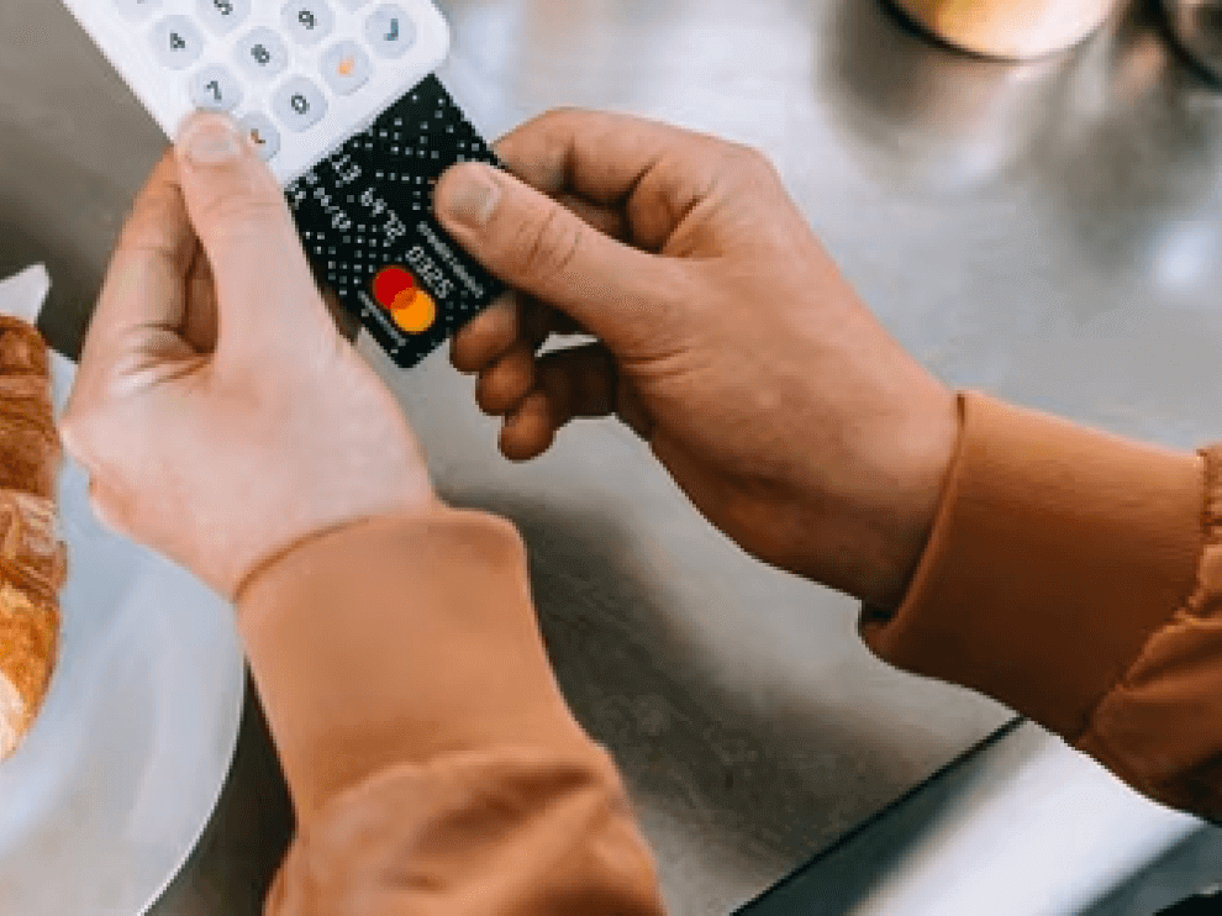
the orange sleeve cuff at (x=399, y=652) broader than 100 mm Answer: Nope.
